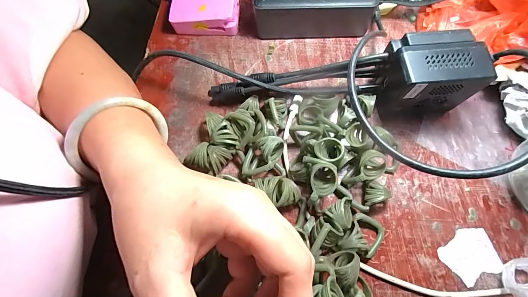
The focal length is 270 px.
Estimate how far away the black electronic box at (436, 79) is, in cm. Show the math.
Opposite edges: (380, 76), (496, 76)
Physical span ≈ 10.9 cm
Apparent span = 496 − 380 = 116 px
Depth = focal length × physical span / apparent span = 270 × 10.9 / 116 = 25.4 cm
